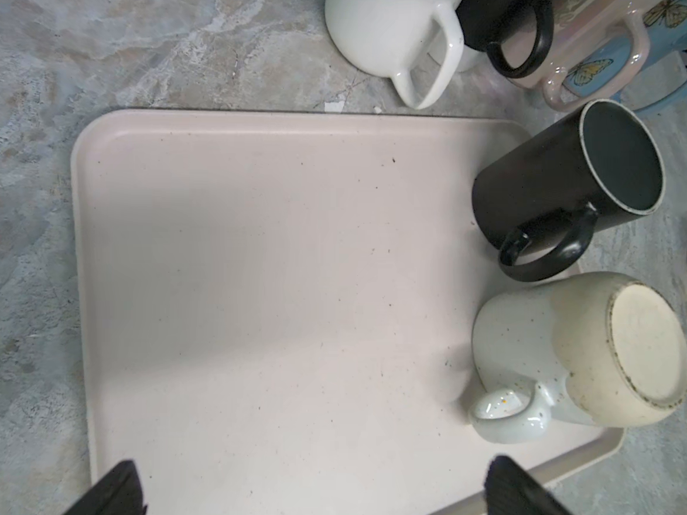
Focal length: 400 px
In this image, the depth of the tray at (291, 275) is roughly 26.0 cm.
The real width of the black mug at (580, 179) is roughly 7.6 cm.
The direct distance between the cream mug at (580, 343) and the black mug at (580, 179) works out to 9.7 cm.
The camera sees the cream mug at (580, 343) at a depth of 22.1 cm.
